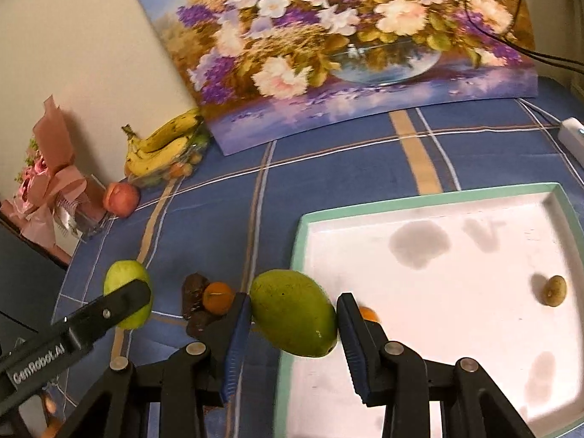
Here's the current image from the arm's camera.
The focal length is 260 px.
Operator: Using a depth slice that isolates whichever of the orange at pixel 218,296 and the green mango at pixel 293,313 is nearer, would the slice exclude the green mango?
A) yes
B) no
Robot: B)
Operator: If the green mango were moved to exactly where the orange at pixel 218,296 is, would it look bigger in the photo?
A) yes
B) no
Robot: B)
